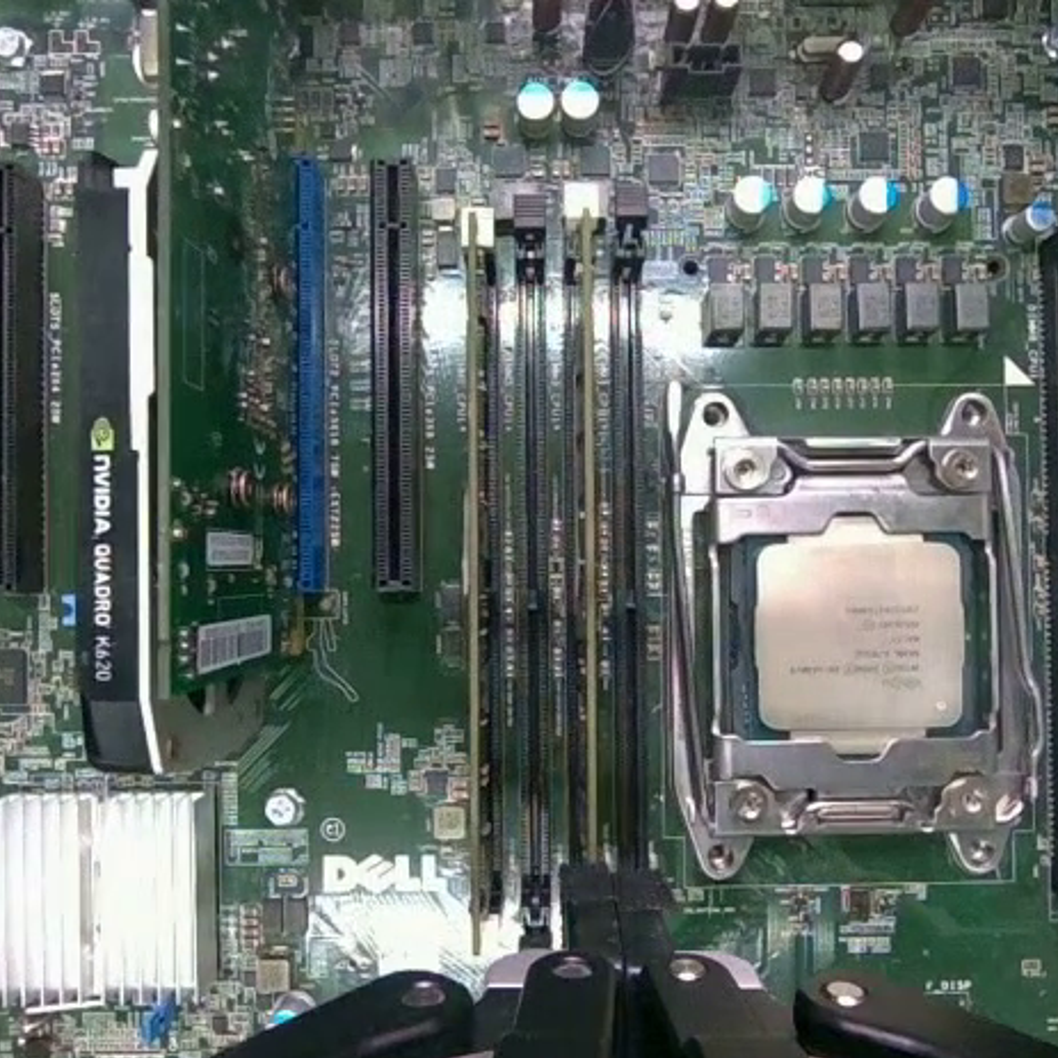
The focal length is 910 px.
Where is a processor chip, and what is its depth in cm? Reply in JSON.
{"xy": [862, 645], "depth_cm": 18.7}
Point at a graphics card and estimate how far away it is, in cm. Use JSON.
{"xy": [119, 524], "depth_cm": 12.4}
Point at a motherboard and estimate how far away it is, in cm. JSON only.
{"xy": [385, 874], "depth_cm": 19.3}
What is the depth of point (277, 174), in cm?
17.2
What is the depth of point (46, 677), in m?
0.19
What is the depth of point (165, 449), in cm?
12.4
